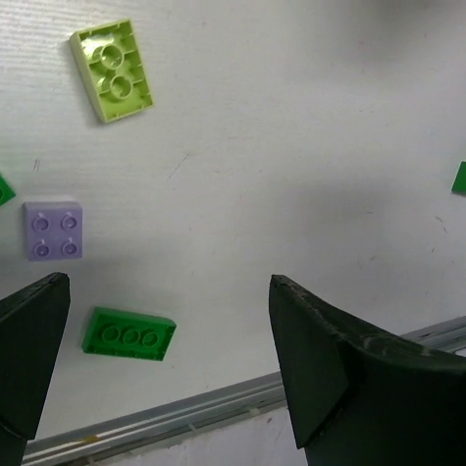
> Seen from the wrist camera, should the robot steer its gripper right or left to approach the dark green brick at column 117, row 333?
left
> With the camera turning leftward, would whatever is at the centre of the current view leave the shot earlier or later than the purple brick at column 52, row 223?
earlier
